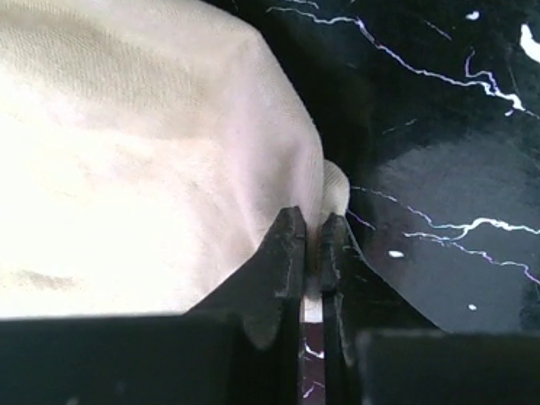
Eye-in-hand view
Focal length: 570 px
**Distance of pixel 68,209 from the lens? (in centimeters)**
18.9 centimeters

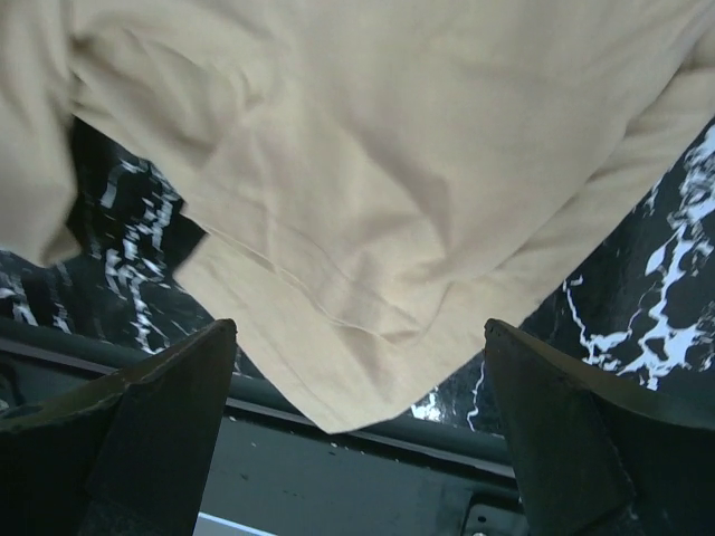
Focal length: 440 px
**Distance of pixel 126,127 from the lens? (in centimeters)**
26.5 centimeters

